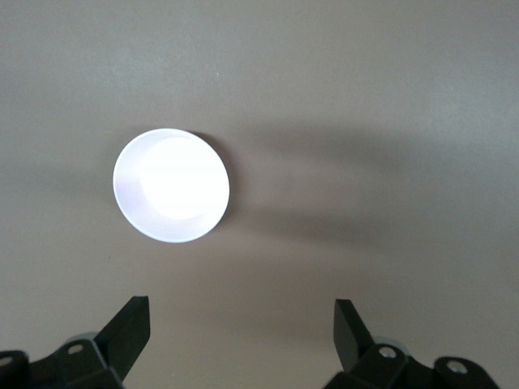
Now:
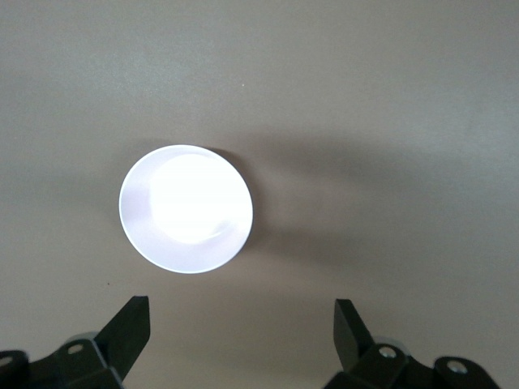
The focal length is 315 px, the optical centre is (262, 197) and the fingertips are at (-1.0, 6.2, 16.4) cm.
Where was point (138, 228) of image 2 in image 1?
[132, 204]
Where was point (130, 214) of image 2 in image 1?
[123, 192]
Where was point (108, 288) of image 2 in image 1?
[109, 261]
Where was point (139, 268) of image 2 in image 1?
[136, 241]
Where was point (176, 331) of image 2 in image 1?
[174, 296]
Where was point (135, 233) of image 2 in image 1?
[129, 210]
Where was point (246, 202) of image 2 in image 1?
[223, 178]
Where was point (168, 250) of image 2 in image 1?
[160, 223]
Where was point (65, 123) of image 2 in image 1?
[62, 115]
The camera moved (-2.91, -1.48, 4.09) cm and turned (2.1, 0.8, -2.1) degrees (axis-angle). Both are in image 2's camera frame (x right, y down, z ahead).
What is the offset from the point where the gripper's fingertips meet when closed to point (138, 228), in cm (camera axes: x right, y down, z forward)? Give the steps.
Match in image 1: (132, 204)
Lens distortion: small
Without the rotation = (132, 204) rotated by (-2.1, -0.8, 2.1) degrees = (126, 211)
Parallax in y = 211 - 228 = -17 px
Pixels from centre = 211 - 197 = 14 px
Depth = (focal length · move down - pixels from centre · move ahead) / parallax = (315 · (-1.48) - 14 · 4.09) / (-17) = (-466.2 - 57.26) / (-17) = -523.46 / (-17) = 30.8 cm
Right of the camera = (x - centre x) · depth / focal length = (138 - 262) · 30.8 / 315 = -12.1 cm
Down from the camera = (y - centre y) · depth / focal length = (228 - 197) · 30.8 / 315 = 3.0 cm
From the fingertips = (right, down, depth) - fingertips = (-12.1, 3.0, 30.8) - (-1.0, 6.2, 16.4) = (-11.1, -3.2, 14.4) cm
Is that point where the fingertips would close? no
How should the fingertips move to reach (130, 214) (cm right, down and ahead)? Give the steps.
Match in image 1: (123, 192)
Lens distortion: small
Without the rotation = (123, 192) rotated by (-2.1, -0.8, 2.1) degrees = (118, 198)
Parallax in y = 198 - 214 = -16 px
Pixels from centre = 198 - 197 = 1 px
Depth = (focal length · move down - pixels from centre · move ahead) / parallax = (315 · (-1.48) - 1 · 4.09) / (-16) = (-466.2 - 4.09) / (-16) = -470.29 / (-16) = 29.4 cm
Right of the camera = (x - centre x) · depth / focal length = (130 - 262) · 29.4 / 315 = -12.3 cm
Down from the camera = (y - centre y) · depth / focal length = (214 - 197) · 29.4 / 315 = 1.6 cm
From the fingertips = (right, down, depth) - fingertips = (-12.3, 1.6, 29.4) - (-1.0, 6.2, 16.4) = (-11.3, -4.6, 13.0) cm
Is that point where the fingertips would close? no
